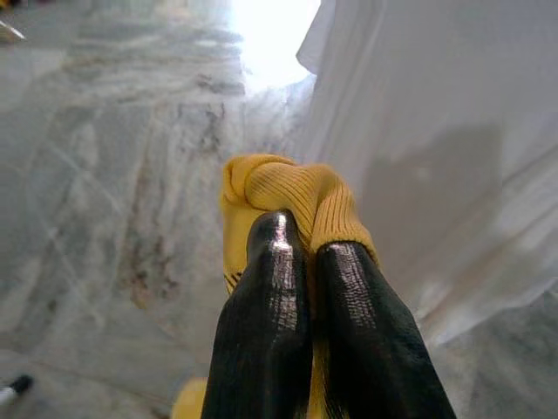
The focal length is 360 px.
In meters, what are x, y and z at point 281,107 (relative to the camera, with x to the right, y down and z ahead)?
(-0.006, -0.346, 1.199)

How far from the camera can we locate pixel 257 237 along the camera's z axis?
8.0cm

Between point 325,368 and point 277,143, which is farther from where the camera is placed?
point 277,143

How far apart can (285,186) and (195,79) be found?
4.227ft

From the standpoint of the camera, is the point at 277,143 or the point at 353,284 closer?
the point at 353,284

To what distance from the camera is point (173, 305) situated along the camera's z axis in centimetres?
78.0

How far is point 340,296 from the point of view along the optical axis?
6.4 cm

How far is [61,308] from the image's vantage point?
0.767 m

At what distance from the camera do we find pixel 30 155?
99.4cm

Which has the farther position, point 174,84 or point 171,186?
point 174,84

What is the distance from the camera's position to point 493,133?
0.268m

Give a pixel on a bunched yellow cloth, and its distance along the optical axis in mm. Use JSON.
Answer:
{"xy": [288, 187], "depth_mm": 92}

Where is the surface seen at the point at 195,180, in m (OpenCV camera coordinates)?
(-0.243, -0.083, 0.987)

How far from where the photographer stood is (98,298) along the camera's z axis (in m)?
0.781

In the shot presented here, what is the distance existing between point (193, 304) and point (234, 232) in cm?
71.7

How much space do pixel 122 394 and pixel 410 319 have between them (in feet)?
2.514

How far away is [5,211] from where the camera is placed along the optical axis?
888mm

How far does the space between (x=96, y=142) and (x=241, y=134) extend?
0.428 meters
